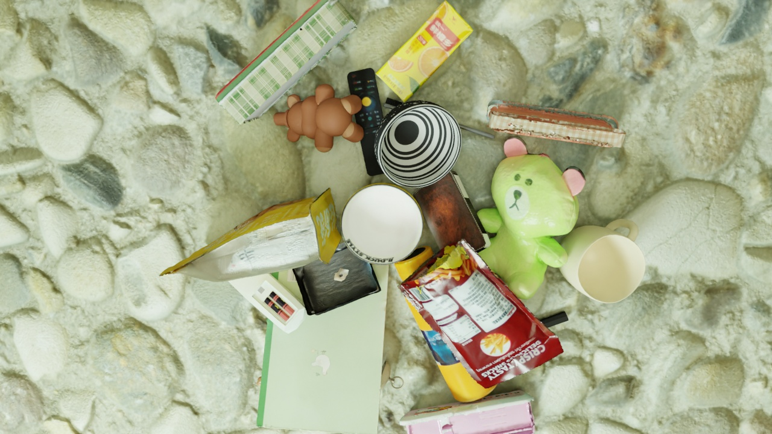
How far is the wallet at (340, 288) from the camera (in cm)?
83.0
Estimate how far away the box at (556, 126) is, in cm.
76.4
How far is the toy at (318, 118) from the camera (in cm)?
78.7
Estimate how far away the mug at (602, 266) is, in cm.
78.1
